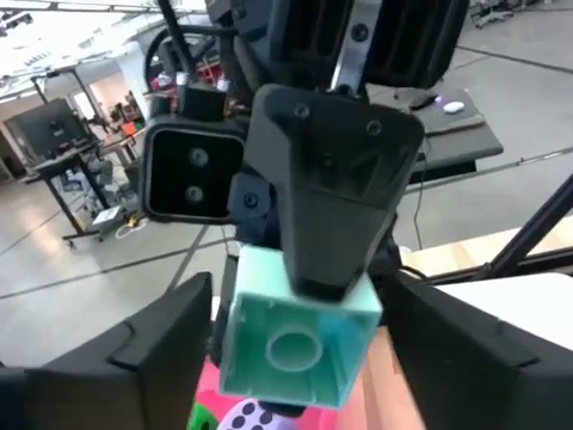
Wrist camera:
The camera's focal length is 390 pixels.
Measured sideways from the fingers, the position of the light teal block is 0.3 cm to the left.
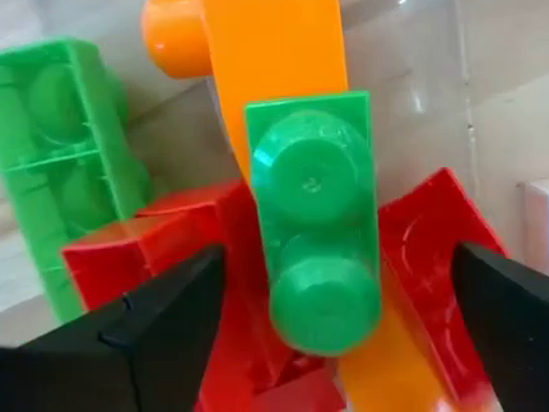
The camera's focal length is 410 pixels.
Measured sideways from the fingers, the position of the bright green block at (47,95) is 8.6 cm to the left.
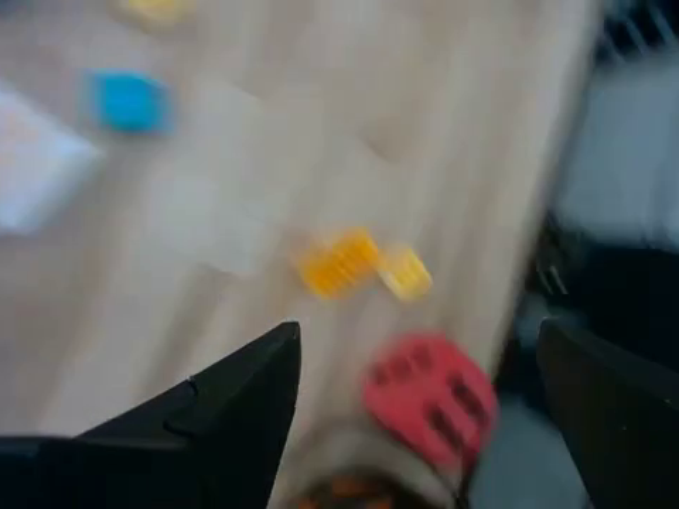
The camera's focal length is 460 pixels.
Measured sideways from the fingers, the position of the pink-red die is 2.5 cm to the right.
